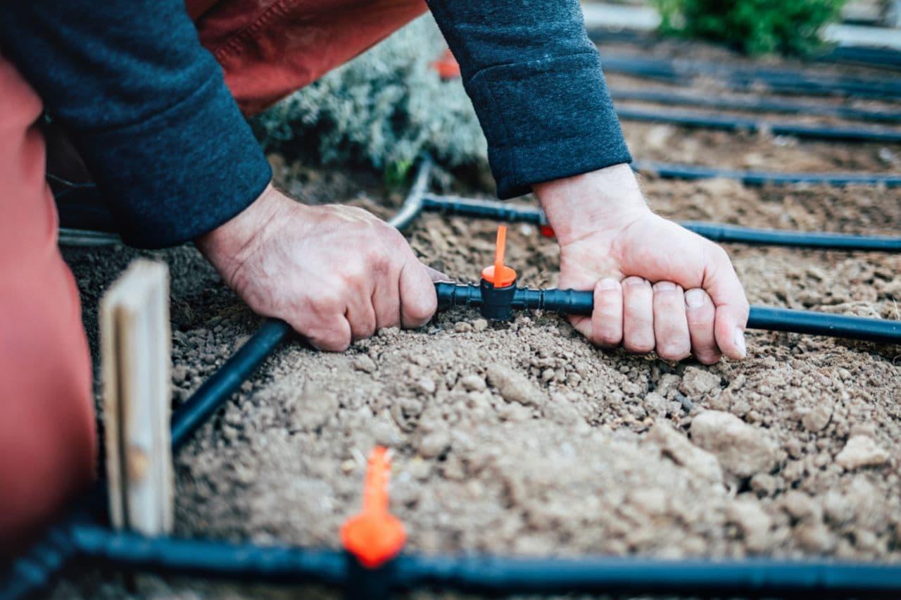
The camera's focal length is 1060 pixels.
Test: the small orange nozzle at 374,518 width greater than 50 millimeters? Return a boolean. false
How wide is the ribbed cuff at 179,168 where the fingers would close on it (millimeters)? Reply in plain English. The ribbed cuff at 179,168 is approximately 105 millimeters in width.
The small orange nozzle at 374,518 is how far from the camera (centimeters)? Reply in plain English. The small orange nozzle at 374,518 appears at a camera distance of 55.6 centimeters.
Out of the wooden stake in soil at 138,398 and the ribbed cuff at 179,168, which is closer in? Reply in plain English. Looking at the wooden stake in soil at 138,398 and the ribbed cuff at 179,168, the camera sits closer to the wooden stake in soil.
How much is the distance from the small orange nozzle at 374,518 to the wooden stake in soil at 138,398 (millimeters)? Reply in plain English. Going straight from the small orange nozzle at 374,518 to the wooden stake in soil at 138,398 covers 137 millimeters.
